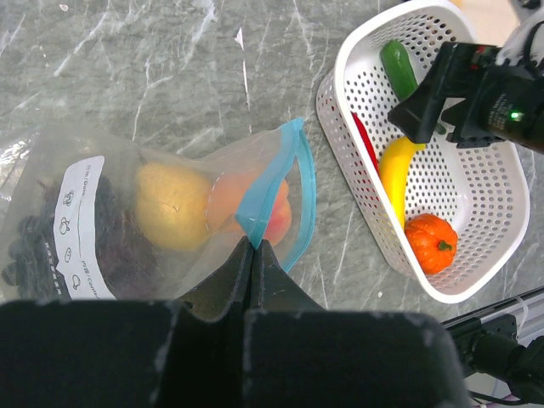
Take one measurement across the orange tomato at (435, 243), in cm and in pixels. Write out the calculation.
Physical span ≈ 8.0 cm
Endpoints: (421, 214), (447, 267)
Span in the image = √((447 - 421)² + (267 - 214)²) = 59 px
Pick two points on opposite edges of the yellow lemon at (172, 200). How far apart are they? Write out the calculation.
Physical span ≈ 7.5 cm
Endpoints: (170, 249), (174, 166)
Span in the image = √((174 - 170)² + (249 - 166)²) = 83 px
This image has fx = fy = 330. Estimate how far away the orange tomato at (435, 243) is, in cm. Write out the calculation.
Depth = focal length · physical span / span in the image = 330 · 8.0 / 59 = 44.7 cm
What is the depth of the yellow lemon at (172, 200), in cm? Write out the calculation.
Depth = focal length · physical span / span in the image = 330 · 7.5 / 83 = 29.8 cm
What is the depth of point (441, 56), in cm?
31.2
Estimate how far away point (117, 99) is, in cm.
33.5
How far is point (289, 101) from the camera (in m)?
0.41
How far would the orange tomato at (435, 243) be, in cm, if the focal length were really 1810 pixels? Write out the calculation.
Depth = focal length · physical span / span in the image = 1810 · 8.0 / 59 = 245.4 cm
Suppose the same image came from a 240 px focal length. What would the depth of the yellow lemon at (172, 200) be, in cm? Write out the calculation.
Depth = focal length · physical span / span in the image = 240 · 7.5 / 83 = 21.7 cm
